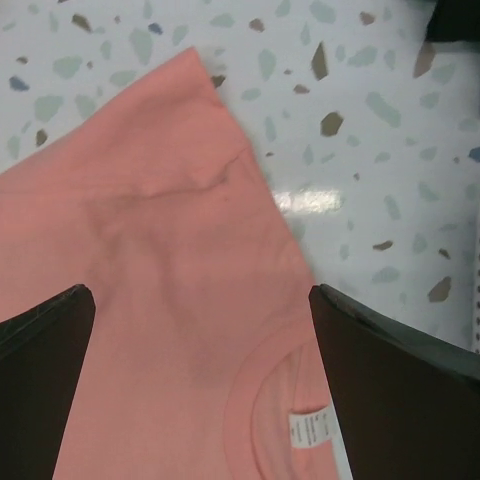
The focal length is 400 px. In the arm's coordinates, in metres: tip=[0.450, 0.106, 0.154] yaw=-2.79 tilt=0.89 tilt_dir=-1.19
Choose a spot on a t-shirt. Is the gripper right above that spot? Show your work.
T-shirt: pixel (148, 207)
Spot straight below the gripper: (208, 273)
Offset right in the picture ≈ -0.044 m
Offset up in the picture ≈ 0.049 m
Picture right, in the arm's axes = (cos(yaw), sin(yaw)) = (cos(-2.79), sin(-2.79)) = (-0.939, -0.344)
Picture up, in the arm's axes = (-sin(yaw), cos(yaw)) = (0.344, -0.939)
Move = offset right * picture right + offset up * picture up = -0.044 * (-0.939, -0.344) + 0.049 * (0.344, -0.939) = (0.058, -0.031) m
New position = tip + move = (0.450, 0.106) + (0.058, -0.031) = (0.508, 0.075) m
Length of the move = sqrt(0.058^2 + (-0.031)^2) = 0.066 m
Lined up (within 0.02 m)? 0.066 >= 0.02, so no
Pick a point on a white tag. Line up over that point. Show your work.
White tag: pixel (312, 429)
Spot straight below the gripper: (208, 273)
Offset right in the picture ≈ 0.078 m
Offset up in the picture ≈ -0.117 m
Picture right, in the arm's axes = (cos(yaw), sin(yaw)) = (cos(-2.79), sin(-2.79)) = (-0.939, -0.344)
Picture up, in the arm's axes = (-sin(yaw), cos(yaw)) = (0.344, -0.939)
Move = offset right * picture right + offset up * picture up = 0.078 * (-0.939, -0.344) + (-0.117) * (0.344, -0.939) = (-0.113, 0.083) m
New position = tip + move = (0.450, 0.106) + (-0.113, 0.083) = (0.337, 0.189) m
Length of the move = sqrt((-0.113)^2 + 0.083^2) = 0.140 m
Lined up before moving (within 0.02 m)? 0.140 >= 0.02, so no
